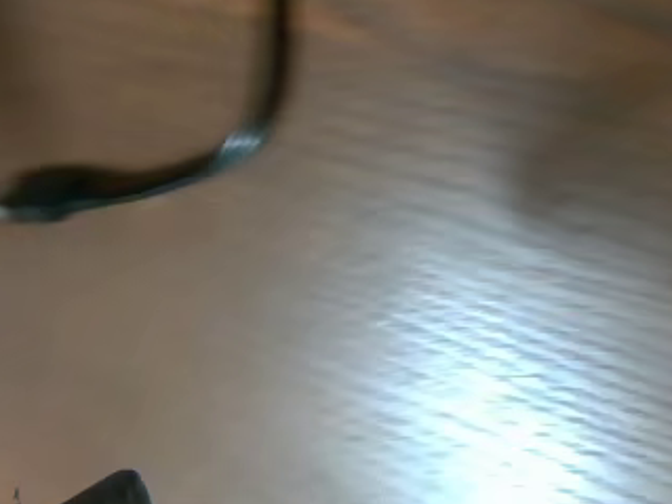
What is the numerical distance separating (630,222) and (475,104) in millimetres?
41

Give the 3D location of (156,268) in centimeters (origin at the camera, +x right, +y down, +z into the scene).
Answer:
(-4.9, 0.5, 20.0)

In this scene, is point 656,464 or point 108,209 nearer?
point 656,464

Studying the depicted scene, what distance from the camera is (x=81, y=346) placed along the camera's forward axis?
0.22 metres

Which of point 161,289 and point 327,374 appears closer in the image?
point 327,374

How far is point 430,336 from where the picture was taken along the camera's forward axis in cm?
16.1

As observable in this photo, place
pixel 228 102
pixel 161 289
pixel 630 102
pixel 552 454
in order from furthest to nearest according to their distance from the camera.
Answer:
1. pixel 161 289
2. pixel 228 102
3. pixel 552 454
4. pixel 630 102

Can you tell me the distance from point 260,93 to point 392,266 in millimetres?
52

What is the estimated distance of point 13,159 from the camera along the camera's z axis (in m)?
0.22

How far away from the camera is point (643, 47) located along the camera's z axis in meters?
0.12

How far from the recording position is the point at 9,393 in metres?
0.25

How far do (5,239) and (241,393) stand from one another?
0.305ft

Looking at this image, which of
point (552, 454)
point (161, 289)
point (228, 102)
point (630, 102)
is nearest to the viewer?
point (630, 102)

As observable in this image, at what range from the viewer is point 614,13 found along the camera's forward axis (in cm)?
12.5

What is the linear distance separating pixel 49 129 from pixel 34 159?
0.039 ft

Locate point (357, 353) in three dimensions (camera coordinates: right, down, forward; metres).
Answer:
(0.006, 0.026, 0.173)

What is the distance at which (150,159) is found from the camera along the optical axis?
0.626 ft

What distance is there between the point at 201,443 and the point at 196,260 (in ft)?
0.19

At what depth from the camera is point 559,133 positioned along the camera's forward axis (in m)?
0.14

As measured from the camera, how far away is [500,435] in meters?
0.16

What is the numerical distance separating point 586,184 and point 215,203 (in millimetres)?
95

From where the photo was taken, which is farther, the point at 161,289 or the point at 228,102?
the point at 161,289

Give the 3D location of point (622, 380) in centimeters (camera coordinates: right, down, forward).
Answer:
(6.2, 2.8, 14.0)
